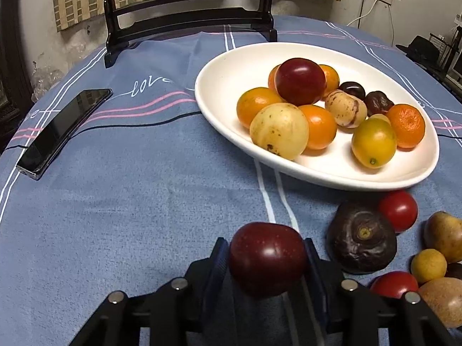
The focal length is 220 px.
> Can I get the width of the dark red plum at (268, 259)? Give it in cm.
Best guess: 4 cm.
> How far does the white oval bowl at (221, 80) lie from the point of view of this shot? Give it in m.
Estimated at 0.21 m.
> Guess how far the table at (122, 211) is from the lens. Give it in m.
Somewhere near 0.13 m.
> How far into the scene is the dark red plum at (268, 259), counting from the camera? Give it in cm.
Looks like 9 cm.
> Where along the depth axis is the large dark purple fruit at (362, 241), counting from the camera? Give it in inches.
I'd estimate 4 in.
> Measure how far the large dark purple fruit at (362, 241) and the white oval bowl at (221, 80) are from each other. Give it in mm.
It comes to 200 mm.
